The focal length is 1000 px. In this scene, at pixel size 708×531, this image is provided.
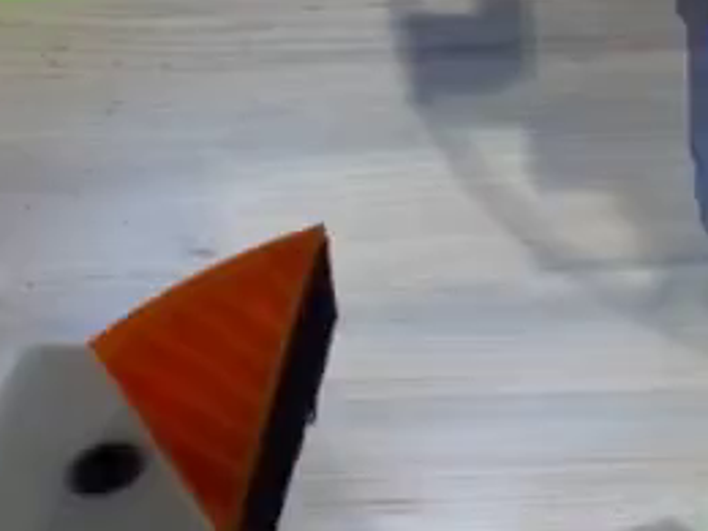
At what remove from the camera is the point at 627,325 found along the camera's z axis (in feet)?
1.323

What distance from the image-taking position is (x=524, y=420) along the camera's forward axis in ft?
1.409

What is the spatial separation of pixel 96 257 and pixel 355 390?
11.9 cm

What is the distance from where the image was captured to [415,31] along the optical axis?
1.218ft

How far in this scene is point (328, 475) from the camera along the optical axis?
0.456m

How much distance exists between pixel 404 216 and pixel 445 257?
2.4 centimetres

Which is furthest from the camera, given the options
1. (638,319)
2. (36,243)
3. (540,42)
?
(36,243)

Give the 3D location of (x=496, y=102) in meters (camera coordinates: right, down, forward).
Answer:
(0.055, -0.063, 0.376)

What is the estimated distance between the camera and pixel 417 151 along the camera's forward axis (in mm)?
390

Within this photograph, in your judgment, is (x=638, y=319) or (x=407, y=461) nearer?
(x=638, y=319)

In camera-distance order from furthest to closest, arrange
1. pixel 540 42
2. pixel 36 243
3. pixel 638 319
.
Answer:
pixel 36 243 → pixel 638 319 → pixel 540 42

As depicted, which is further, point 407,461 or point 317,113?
point 407,461

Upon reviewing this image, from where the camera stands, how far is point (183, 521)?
13.7cm

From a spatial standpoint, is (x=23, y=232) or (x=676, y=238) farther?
(x=23, y=232)

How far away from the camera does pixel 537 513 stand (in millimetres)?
447

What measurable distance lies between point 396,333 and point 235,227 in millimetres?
79

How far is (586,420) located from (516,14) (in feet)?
0.581

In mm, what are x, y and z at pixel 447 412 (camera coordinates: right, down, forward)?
(41, 63, 434)

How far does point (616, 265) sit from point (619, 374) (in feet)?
0.166

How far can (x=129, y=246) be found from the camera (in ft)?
1.400

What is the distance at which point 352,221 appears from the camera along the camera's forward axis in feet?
1.333

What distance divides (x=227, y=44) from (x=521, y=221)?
132 millimetres

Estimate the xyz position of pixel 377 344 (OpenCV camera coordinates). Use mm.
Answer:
(11, 33, 426)
